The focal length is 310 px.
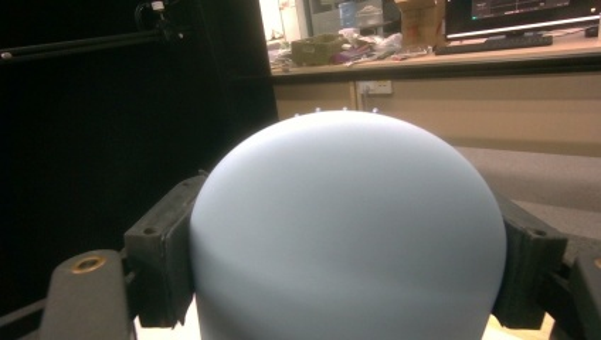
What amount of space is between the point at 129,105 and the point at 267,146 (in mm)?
1322

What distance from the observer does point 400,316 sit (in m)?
0.065

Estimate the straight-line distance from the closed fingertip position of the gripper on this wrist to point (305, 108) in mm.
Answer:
1896

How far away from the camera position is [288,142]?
0.073 metres

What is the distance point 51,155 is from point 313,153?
1.271 m

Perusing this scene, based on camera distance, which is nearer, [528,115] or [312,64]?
[528,115]

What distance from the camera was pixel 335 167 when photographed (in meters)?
0.069

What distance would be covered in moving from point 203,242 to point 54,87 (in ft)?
4.129

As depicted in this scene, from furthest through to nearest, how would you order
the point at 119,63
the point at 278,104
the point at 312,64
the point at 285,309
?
the point at 278,104, the point at 312,64, the point at 119,63, the point at 285,309

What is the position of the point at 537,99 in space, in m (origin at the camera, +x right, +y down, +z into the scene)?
(1.011, -0.298, 1.299)

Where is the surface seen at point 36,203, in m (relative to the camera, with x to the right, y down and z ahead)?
(-0.873, 0.111, 1.011)

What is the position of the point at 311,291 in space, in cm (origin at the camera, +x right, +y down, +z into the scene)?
(0.2, 2.6, 6.5)

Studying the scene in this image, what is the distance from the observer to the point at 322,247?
0.066m

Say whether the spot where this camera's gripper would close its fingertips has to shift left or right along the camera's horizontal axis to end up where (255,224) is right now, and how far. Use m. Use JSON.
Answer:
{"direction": "left", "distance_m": 0.019}

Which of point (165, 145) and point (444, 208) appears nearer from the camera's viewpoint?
point (444, 208)

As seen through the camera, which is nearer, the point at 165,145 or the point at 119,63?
the point at 119,63

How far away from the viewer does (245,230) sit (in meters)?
0.069

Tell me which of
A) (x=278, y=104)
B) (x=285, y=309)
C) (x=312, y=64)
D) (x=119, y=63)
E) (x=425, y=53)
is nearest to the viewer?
(x=285, y=309)

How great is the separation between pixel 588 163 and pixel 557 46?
0.624m

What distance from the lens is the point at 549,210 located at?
1.568 metres

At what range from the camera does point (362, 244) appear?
2.59 inches

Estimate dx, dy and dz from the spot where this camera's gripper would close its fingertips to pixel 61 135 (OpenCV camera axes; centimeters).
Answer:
(-82.2, -12.5, 93.1)

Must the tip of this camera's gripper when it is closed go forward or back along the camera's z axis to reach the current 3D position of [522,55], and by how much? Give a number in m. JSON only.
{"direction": "forward", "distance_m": 0.724}

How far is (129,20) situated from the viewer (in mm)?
1161

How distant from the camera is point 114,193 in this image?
1194mm

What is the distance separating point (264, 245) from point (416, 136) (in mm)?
43

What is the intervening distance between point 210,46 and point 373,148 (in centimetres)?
138.1
